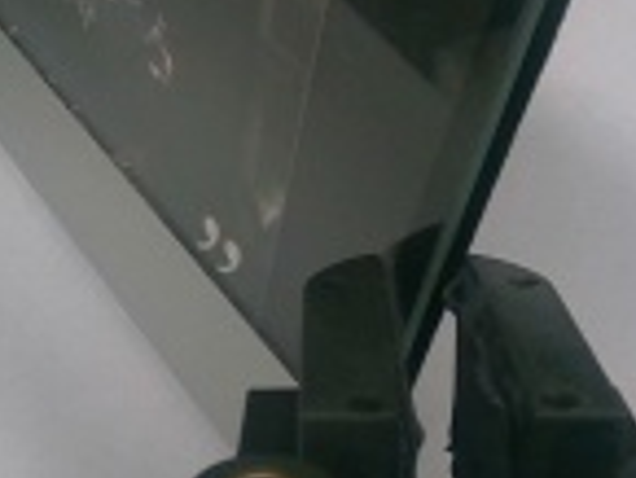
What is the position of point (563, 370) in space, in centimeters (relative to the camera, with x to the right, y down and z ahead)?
(2.1, 1.1, 7.9)

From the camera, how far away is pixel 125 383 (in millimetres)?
161

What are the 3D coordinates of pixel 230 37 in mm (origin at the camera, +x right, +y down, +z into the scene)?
(-9, -21, 101)

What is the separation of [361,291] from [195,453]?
0.236 ft

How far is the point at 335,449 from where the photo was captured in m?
0.074

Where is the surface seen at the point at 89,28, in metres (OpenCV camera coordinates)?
(-0.034, -0.031, 0.143)

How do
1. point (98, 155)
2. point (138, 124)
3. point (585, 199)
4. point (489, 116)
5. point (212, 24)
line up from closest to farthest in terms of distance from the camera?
point (489, 116), point (212, 24), point (138, 124), point (98, 155), point (585, 199)

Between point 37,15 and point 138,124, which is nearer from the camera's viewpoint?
point 138,124

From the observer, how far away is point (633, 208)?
0.188 metres

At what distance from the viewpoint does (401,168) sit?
0.279 ft

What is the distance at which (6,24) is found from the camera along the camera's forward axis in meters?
0.174

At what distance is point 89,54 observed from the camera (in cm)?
14.6

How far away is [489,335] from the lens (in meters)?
0.087

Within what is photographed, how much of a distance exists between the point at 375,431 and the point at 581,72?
160mm

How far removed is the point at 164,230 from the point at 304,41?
0.186 ft

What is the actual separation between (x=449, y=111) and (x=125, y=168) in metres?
0.079

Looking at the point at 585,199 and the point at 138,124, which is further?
the point at 585,199

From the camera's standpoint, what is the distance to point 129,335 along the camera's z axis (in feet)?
0.549

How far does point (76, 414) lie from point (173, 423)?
0.052 ft

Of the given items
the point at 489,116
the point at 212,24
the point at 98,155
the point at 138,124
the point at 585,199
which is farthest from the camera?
the point at 585,199

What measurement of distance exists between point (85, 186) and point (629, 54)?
0.127m

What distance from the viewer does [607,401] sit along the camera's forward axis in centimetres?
7.5
